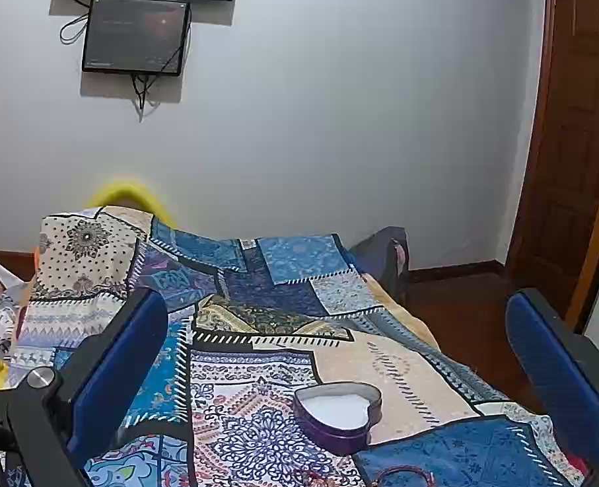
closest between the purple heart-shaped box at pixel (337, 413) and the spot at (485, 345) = purple heart-shaped box at pixel (337, 413)
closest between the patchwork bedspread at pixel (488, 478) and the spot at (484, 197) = patchwork bedspread at pixel (488, 478)
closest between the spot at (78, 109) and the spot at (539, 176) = spot at (78, 109)
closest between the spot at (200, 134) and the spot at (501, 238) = spot at (200, 134)
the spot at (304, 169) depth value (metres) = 1.72
